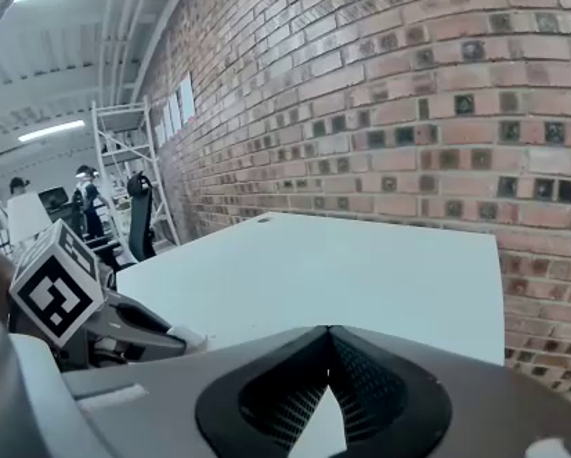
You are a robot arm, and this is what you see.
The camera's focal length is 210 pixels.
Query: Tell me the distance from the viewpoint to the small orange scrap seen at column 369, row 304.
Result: This image doesn't seem to have a small orange scrap in it.
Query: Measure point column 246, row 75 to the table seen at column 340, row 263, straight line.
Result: About 84.6 centimetres apart.
